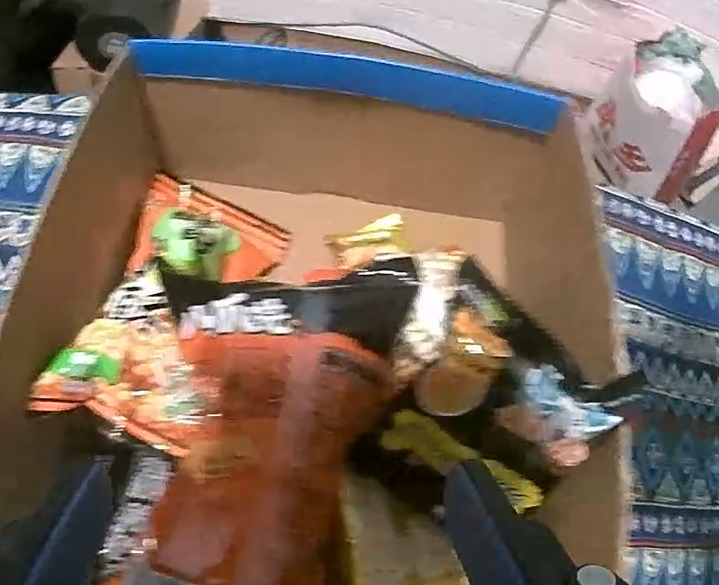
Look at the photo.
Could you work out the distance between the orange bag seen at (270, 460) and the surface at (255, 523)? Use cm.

2.0 centimeters

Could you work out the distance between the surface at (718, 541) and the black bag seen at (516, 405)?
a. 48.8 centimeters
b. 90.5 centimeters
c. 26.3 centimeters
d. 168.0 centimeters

c.

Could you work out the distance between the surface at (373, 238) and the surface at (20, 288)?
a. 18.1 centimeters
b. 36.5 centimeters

a.

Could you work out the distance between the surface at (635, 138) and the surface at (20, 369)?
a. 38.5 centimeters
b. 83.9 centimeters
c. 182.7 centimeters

b.

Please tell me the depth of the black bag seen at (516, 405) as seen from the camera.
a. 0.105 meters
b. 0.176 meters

b.

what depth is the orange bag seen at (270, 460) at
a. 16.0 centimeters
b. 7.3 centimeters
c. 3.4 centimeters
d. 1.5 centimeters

a.

